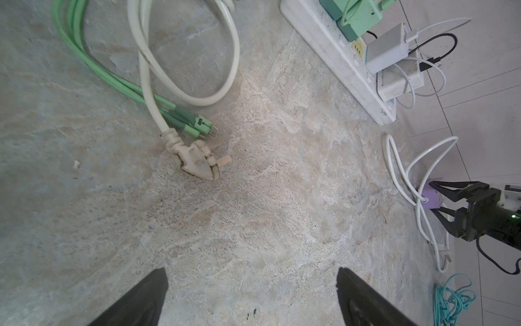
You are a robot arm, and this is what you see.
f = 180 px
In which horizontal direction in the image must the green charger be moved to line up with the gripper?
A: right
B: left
B
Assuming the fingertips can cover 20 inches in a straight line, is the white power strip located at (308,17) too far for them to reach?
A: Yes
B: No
B
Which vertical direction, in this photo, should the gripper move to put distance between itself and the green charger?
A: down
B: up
A
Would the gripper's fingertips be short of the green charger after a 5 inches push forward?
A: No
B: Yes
B
